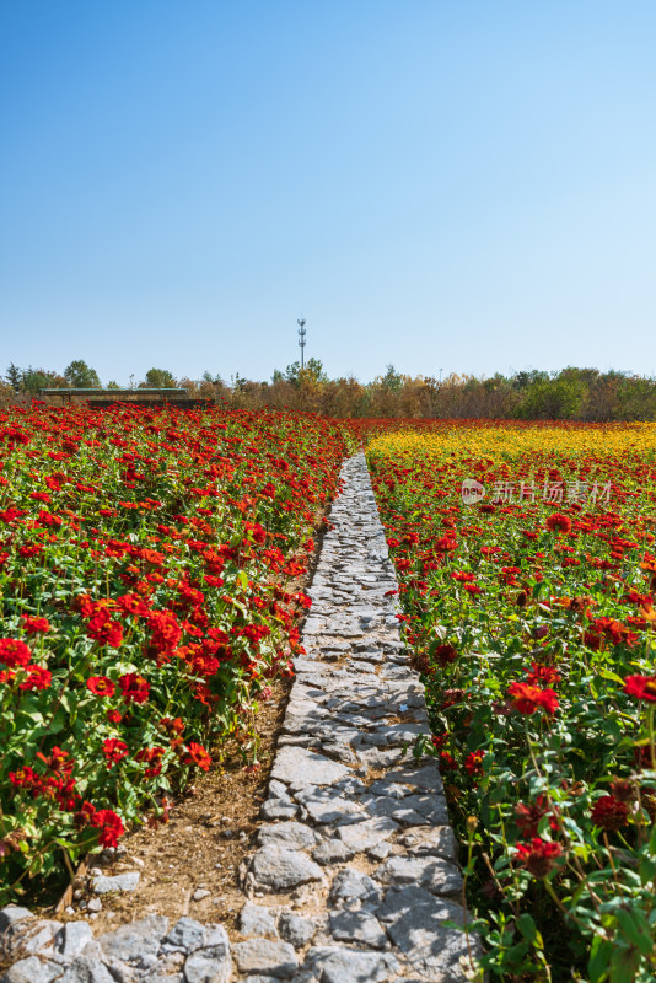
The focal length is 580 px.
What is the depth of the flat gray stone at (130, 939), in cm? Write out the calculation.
Edge pixels: (99, 938), (163, 938)
Real size ~ 21.2 cm
Size in the image = 163 - 99 = 64 px
Depth = focal length * real size / size in the image = 580 * 21.2 / 64 = 192.1 cm
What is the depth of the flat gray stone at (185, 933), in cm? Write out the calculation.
Edge pixels: (171, 929), (201, 945)
Real size ~ 11.8 cm
Size in the image = sqrt((201 - 171)**2 + (945 - 929)**2) = 34 px
Depth = focal length * real size / size in the image = 580 * 11.8 / 34 = 201.3 cm
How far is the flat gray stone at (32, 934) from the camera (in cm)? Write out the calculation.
Edge pixels: (2, 940), (62, 938)
Real size ~ 19.9 cm
Size in the image = sqrt((62 - 2)**2 + (940 - 938)**2) = 60 px
Depth = focal length * real size / size in the image = 580 * 19.9 / 60 = 192.4 cm
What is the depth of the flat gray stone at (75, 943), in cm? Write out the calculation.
Edge pixels: (70, 921), (70, 960)
Real size ~ 12.6 cm
Size in the image = 960 - 921 = 39 px
Depth = focal length * real size / size in the image = 580 * 12.6 / 39 = 187.4 cm
